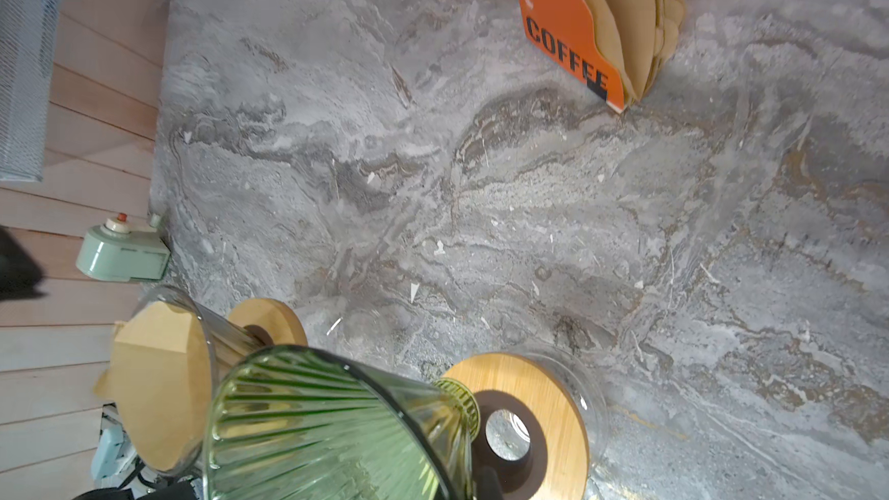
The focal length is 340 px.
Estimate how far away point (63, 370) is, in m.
0.574
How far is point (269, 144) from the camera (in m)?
0.454
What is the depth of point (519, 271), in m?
0.304
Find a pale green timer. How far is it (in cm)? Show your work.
Pixel: (124, 254)
Endpoints: (123, 214), (123, 281)
Size in pixels = 281 - 214 = 67 px
Physical size ≈ 9.2 cm
Depth = focal length × physical size / size in pixels = 340 × 9.2 / 67 = 46.7 cm
